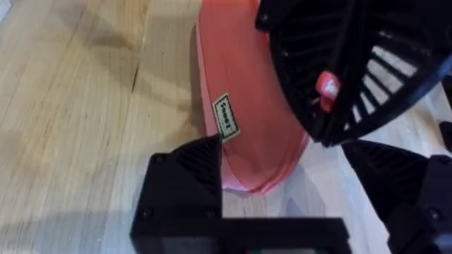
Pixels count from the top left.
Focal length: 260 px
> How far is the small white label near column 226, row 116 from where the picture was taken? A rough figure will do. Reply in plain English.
Looking through the camera, the small white label near column 226, row 116 is about 8 inches away.
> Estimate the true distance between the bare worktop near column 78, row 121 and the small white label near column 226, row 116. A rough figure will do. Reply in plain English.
A string stretched from the bare worktop near column 78, row 121 to the small white label near column 226, row 116 would measure 5 inches.
